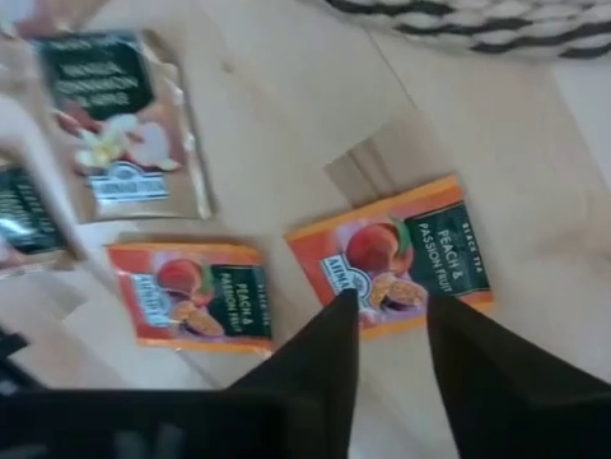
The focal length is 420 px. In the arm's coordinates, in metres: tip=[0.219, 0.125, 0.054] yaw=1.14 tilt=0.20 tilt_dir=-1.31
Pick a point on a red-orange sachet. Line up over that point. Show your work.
Red-orange sachet: at (390, 260)
Spot straight below the gripper: (407, 202)
Offset right in the picture ≈ -0.006 m
Offset up in the picture ≈ -0.028 m
Picture right, in the arm's axes = (cos(yaw), sin(yaw)) = (cos(1.14), sin(1.14)) = (0.418, 0.909)
Picture up, in the arm's axes = (-sin(yaw), cos(yaw)) = (-0.909, 0.418)
Move = offset right × picture right + offset up × picture up = -0.006 × (0.418, 0.909) + (-0.028) × (-0.909, 0.418) = (0.023, -0.017) m
Goal = tip + move = (0.219, 0.125) + (0.023, -0.017) = (0.242, 0.108) m
Length of the move = √(0.023² + (-0.017)²) = 0.029 m
Lined up to begin with (within 0.02 m)? 0.029 ≥ 0.02, so no
